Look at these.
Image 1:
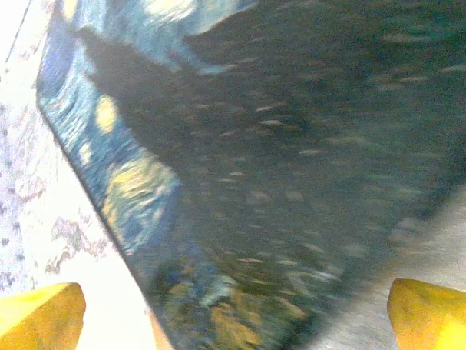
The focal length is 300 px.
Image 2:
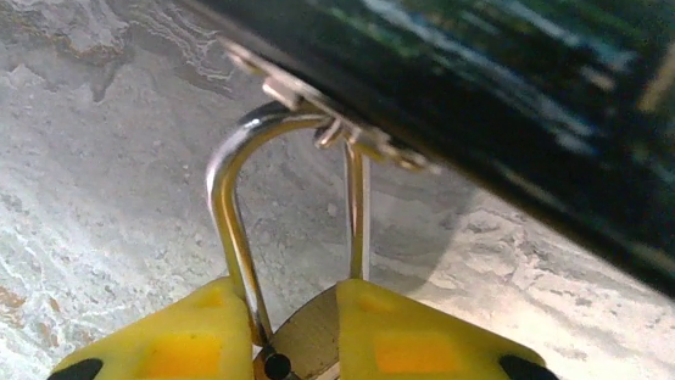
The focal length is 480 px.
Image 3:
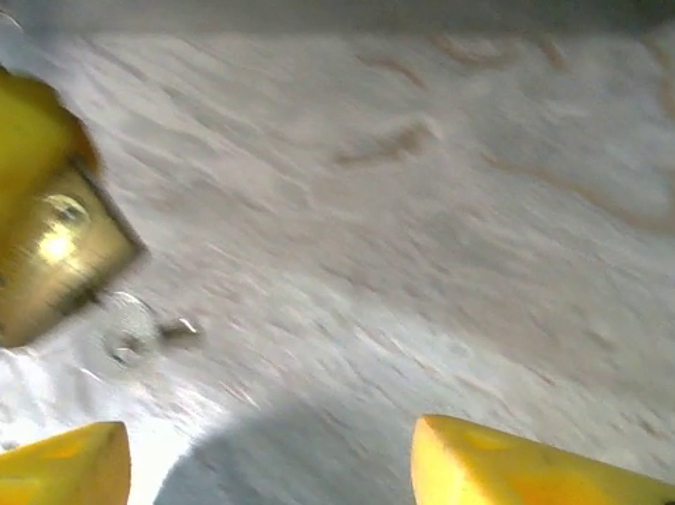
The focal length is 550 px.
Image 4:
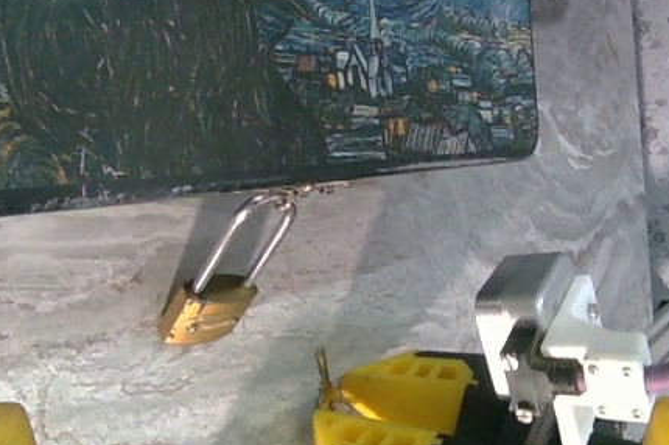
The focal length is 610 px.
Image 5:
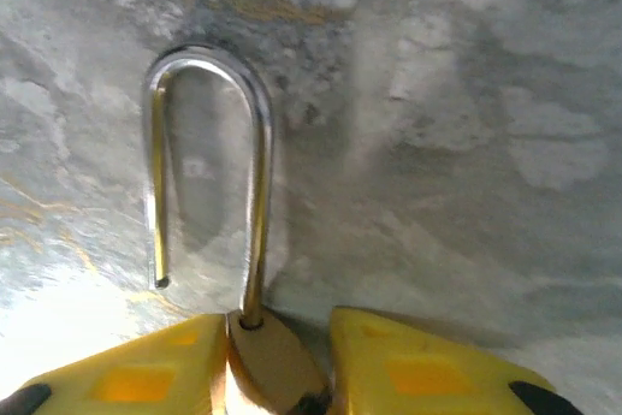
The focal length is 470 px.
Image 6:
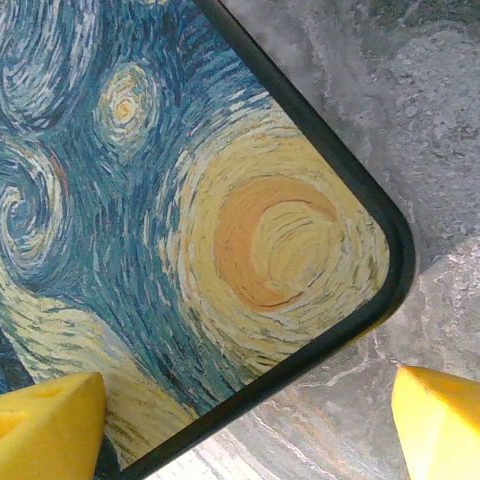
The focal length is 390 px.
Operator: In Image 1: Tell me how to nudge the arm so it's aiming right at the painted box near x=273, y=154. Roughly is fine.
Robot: Move the gripper 1 cm to the right and 5 cm up.
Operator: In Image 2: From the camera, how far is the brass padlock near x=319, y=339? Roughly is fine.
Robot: Roughly 9 cm from the viewpoint.
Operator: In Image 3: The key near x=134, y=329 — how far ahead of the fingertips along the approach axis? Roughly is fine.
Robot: 9 cm forward.
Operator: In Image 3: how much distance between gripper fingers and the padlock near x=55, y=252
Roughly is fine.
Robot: That's about 5 cm.
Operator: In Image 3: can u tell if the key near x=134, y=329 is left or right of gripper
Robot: My answer: left.
